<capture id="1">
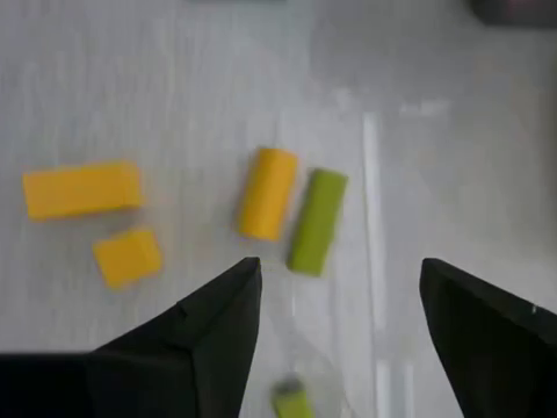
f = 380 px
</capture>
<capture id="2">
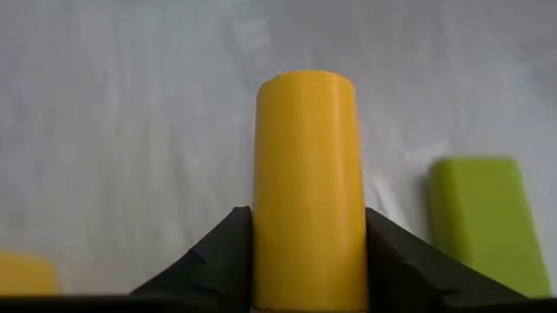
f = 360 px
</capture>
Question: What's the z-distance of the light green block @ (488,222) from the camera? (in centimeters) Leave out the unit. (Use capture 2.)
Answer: 10.3

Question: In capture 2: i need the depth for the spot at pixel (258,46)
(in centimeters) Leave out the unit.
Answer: 15.1

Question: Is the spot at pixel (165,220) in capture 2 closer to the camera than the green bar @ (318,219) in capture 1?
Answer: Yes.

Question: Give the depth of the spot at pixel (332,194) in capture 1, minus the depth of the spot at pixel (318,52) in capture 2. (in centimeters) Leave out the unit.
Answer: 11.9

